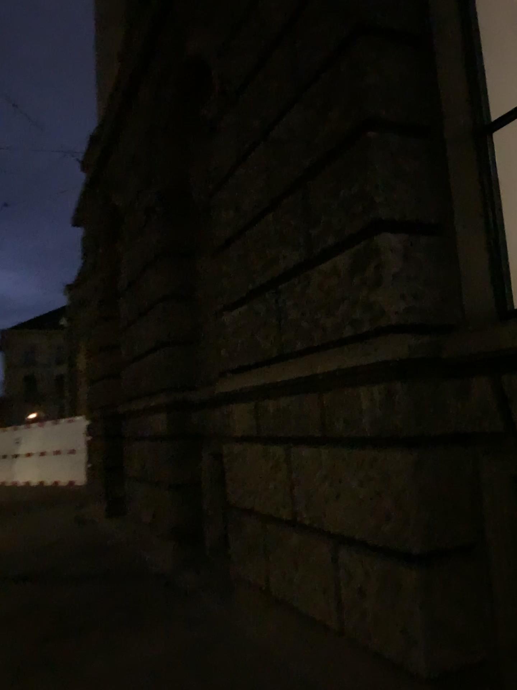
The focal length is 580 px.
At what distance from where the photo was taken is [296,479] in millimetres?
3475

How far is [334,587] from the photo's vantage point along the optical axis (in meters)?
3.09

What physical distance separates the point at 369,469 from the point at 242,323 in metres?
1.69

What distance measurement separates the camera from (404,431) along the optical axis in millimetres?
2686

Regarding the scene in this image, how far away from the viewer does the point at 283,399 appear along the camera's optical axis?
3.55m

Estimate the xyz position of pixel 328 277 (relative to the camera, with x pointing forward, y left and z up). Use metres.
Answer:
(3.16, -0.39, 0.33)

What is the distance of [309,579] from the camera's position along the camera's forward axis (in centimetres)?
332

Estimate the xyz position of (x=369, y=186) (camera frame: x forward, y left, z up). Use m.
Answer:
(2.88, -0.56, 0.76)

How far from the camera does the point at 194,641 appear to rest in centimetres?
393

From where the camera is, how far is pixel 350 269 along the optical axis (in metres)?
3.00

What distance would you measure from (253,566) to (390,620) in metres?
1.62

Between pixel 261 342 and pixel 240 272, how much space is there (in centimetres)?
61

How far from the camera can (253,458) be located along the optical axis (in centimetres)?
404

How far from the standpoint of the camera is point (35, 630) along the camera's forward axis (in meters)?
4.29

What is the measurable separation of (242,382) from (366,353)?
4.61 feet

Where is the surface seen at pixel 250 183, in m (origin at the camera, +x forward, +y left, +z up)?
(4.06, 0.05, 1.09)
